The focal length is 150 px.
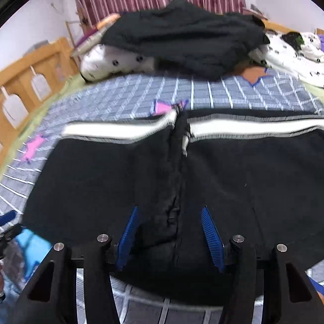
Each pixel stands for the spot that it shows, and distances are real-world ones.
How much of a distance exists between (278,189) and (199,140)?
0.130 metres

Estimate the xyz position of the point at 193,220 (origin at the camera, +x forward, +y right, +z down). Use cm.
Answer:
(15.3, 3.3, 6.2)

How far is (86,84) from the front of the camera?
0.657m

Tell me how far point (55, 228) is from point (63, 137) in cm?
20.1

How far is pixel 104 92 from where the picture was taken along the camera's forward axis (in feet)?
1.501

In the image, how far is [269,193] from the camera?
0.474 feet

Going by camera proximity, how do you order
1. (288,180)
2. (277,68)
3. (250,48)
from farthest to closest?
(277,68) → (250,48) → (288,180)

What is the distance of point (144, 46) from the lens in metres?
0.367

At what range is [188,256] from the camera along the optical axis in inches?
5.10

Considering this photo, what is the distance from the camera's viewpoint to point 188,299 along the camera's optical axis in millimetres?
100

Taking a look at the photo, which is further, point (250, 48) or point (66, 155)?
point (250, 48)

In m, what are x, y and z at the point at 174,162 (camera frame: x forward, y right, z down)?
(0.187, 0.015, 0.000)

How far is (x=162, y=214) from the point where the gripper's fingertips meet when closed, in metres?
0.033

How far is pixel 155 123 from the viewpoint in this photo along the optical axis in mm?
244

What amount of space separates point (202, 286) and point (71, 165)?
0.263m

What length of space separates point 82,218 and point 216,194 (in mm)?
174

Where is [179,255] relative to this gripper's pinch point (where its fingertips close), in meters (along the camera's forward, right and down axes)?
(0.004, 0.009, 0.050)

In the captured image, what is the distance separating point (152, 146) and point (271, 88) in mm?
374

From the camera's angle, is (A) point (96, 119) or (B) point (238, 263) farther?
(A) point (96, 119)

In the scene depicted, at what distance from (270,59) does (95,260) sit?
0.716 meters

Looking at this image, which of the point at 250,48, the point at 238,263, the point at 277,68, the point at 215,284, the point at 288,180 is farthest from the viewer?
the point at 277,68

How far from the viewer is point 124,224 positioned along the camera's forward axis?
91 millimetres

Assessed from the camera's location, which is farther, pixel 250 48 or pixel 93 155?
pixel 250 48

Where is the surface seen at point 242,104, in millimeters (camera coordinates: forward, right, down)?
(279, 169, -124)

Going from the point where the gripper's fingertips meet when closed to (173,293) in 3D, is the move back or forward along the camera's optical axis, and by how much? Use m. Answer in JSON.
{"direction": "back", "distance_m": 0.020}

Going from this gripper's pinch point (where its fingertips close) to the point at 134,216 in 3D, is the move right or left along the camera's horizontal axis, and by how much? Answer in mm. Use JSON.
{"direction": "left", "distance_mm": 27}

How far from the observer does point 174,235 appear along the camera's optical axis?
0.145 metres
